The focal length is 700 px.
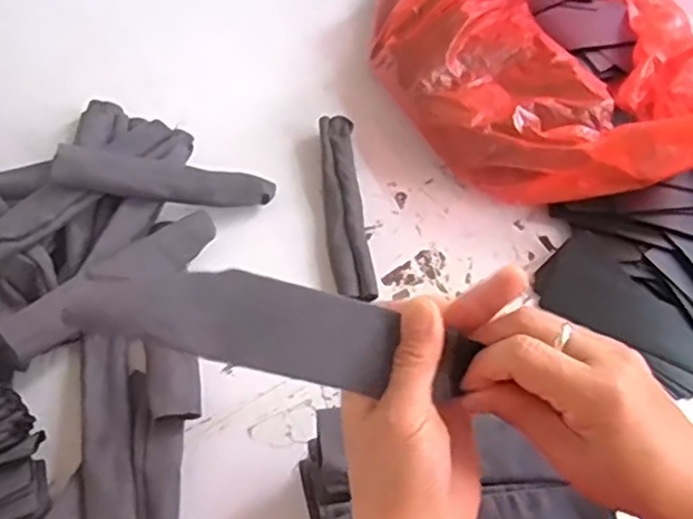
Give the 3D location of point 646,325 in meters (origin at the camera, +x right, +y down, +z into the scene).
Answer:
(0.246, 0.054, 0.577)

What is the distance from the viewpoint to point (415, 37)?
2.182 ft

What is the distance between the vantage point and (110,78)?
758 millimetres

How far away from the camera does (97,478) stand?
0.511m

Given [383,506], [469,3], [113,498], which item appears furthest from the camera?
[469,3]

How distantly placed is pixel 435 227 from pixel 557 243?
4.28 inches

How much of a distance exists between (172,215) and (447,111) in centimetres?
26.2

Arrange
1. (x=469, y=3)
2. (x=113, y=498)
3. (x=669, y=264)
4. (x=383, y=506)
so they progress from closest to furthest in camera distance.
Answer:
(x=383, y=506) → (x=113, y=498) → (x=669, y=264) → (x=469, y=3)

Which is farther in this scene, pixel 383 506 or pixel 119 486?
pixel 119 486

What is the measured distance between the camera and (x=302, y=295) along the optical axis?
1.115ft

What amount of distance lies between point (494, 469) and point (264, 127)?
40.1 centimetres

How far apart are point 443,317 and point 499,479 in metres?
0.167

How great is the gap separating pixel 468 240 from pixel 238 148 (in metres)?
0.239

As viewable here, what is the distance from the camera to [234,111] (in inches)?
28.06

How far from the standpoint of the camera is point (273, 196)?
2.101 feet

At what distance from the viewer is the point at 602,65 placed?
0.697 m

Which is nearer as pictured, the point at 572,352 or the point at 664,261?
the point at 572,352

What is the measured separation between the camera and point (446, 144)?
2.075 ft

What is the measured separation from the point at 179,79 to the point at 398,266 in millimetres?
318

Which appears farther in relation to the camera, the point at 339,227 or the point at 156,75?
the point at 156,75

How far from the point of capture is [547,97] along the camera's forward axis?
61.0cm

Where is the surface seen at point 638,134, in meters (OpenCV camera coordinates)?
(0.234, -0.100, 0.563)

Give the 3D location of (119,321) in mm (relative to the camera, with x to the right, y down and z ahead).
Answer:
(-100, 27, 309)
